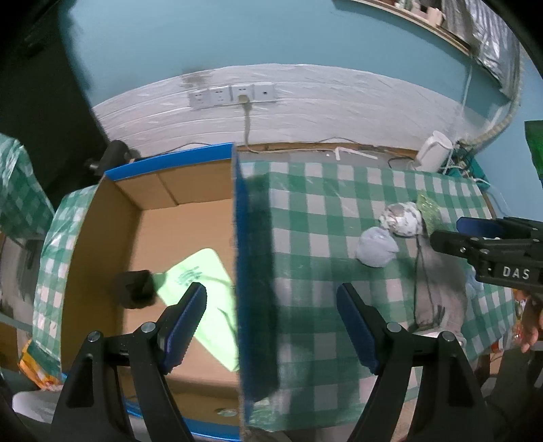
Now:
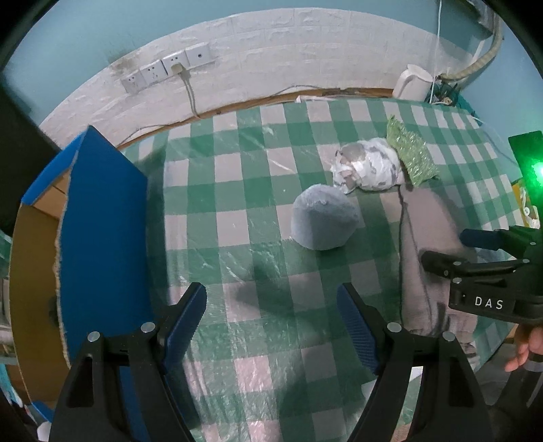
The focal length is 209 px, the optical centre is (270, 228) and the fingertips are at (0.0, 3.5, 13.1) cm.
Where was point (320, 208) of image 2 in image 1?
[379, 240]
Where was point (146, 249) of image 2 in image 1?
[249, 249]
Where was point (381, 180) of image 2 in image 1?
[409, 230]
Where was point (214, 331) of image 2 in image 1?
[303, 312]
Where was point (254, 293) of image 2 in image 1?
[331, 289]
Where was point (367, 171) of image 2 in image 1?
[403, 223]
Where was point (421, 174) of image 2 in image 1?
[433, 228]
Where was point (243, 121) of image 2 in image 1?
[325, 173]
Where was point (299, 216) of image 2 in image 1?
[364, 244]
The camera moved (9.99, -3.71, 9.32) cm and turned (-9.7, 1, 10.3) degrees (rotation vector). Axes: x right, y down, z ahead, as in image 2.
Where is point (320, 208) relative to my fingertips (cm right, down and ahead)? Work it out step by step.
Match in image 1: (379, 240)
Lens distortion: too large to triangulate
Estimated depth ~ 16.1 cm
Right of the camera ~ 4.0 cm
Down from the camera ~ -1.6 cm
Offset = (right, down, depth) - fingertips = (4.0, -1.6, 16.1) - (0.0, 3.5, 13.1) = (4.0, -5.1, 3.0) cm
Between the fingers? no
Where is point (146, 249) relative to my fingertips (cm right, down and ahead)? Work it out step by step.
Match in image 1: (249, 249)
Lens distortion: too large to triangulate
Estimated depth ~ 19.5 cm
Right of the camera ~ -13.3 cm
Down from the camera ~ 2.2 cm
Offset = (right, down, depth) - fingertips = (-13.3, 2.2, 19.5) - (0.0, 3.5, 13.1) = (-13.3, -1.3, 6.4) cm
Between the fingers? no
